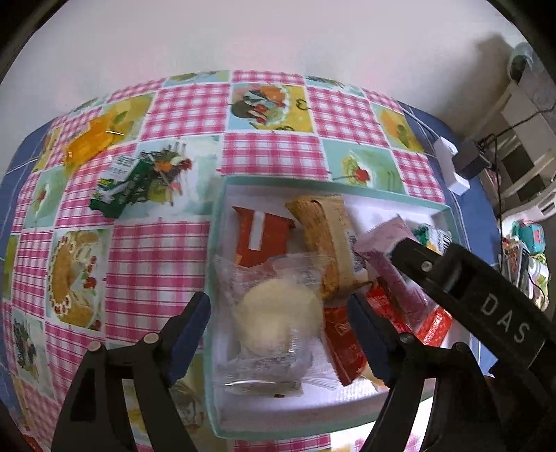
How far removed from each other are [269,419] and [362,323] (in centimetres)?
14.3

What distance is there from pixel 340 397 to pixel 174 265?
20.4cm

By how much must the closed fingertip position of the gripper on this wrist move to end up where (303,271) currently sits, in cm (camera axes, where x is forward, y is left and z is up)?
(1.1, -1.8, 1.3)

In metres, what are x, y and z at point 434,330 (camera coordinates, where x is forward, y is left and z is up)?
(0.179, -0.181, -0.106)

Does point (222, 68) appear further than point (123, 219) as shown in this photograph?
Yes

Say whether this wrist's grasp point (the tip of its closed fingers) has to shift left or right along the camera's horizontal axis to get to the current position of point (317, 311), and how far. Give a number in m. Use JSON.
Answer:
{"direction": "right", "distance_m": 0.025}

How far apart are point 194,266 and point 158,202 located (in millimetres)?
84

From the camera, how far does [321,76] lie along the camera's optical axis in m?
0.315

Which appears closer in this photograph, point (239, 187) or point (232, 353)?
point (232, 353)

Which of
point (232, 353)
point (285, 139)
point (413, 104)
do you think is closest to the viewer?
point (232, 353)

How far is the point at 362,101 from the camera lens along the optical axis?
0.309 metres

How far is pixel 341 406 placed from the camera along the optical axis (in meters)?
0.153

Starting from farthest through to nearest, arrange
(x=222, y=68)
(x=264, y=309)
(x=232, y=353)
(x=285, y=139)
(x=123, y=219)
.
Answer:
(x=222, y=68) → (x=285, y=139) → (x=123, y=219) → (x=232, y=353) → (x=264, y=309)

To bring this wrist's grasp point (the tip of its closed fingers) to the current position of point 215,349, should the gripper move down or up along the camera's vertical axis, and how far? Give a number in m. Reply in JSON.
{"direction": "down", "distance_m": 0.059}

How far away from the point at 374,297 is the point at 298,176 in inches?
6.06

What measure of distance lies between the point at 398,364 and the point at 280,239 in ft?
0.433

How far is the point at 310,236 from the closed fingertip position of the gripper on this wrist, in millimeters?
63

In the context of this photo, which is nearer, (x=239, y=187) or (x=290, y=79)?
(x=239, y=187)

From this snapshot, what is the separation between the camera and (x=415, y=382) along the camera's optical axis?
0.047m

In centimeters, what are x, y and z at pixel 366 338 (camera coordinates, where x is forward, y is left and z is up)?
(8.5, -4.1, -4.6)

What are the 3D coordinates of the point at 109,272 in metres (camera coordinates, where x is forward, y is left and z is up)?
(0.170, 0.174, -0.035)

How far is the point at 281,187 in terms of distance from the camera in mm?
204

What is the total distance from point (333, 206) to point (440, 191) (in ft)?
0.805

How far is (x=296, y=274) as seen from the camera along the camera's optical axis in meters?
0.138

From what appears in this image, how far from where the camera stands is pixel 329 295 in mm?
159

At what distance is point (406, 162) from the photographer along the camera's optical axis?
277mm

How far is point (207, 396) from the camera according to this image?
0.125 m
